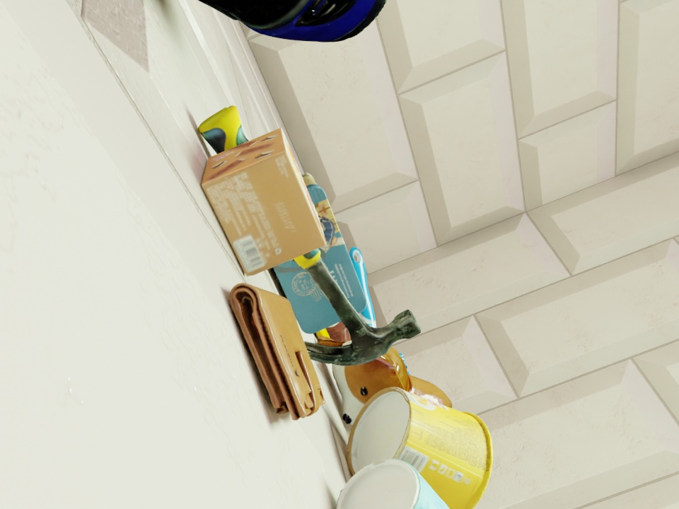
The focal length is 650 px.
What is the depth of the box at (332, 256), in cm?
74.3
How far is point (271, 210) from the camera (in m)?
0.55
